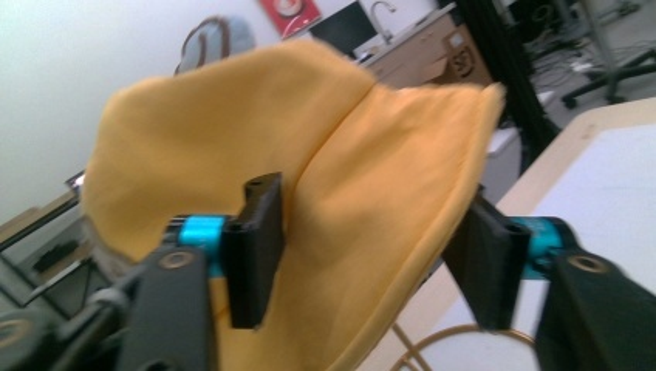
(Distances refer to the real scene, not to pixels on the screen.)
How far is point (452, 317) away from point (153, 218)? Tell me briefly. Looks like 0.286 m.
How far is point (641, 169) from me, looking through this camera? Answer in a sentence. That's 0.340 m.
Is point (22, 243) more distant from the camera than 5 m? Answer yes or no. No.
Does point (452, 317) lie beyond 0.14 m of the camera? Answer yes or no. Yes.
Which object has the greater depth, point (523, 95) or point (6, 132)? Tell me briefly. Probably point (6, 132).
